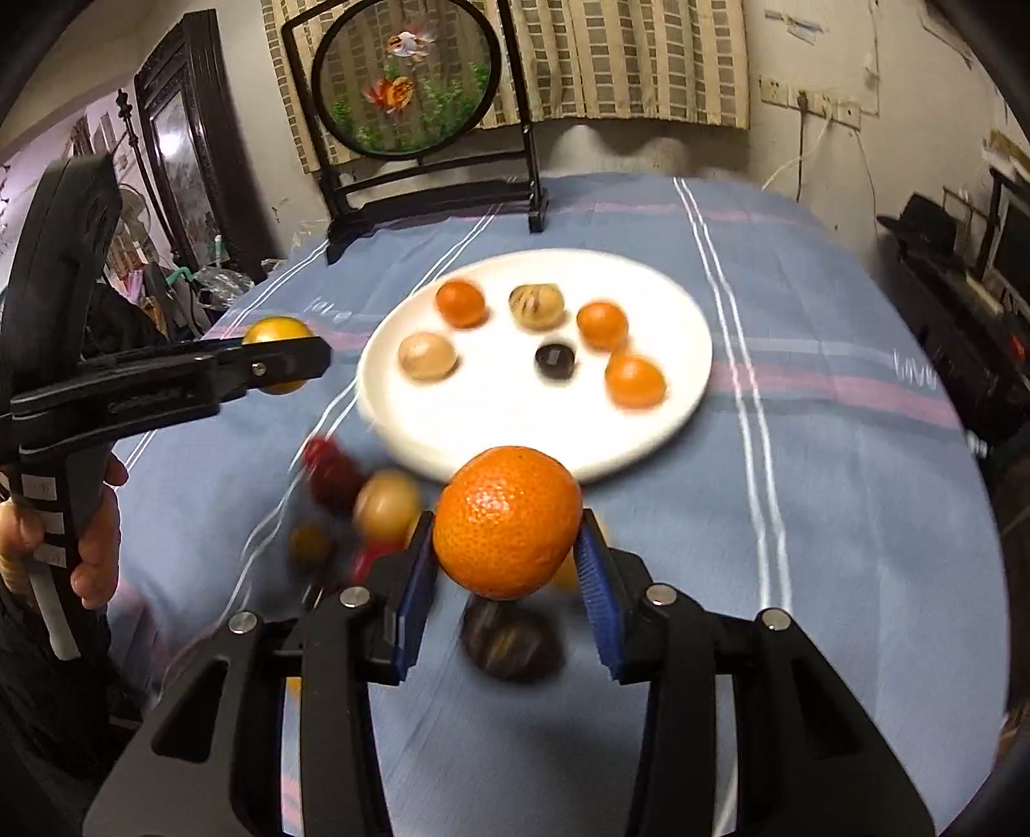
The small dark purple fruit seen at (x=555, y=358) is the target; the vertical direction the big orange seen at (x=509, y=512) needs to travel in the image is up.
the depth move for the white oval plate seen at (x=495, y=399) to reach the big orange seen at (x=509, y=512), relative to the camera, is closer
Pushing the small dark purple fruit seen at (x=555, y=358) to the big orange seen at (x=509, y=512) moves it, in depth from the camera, closer
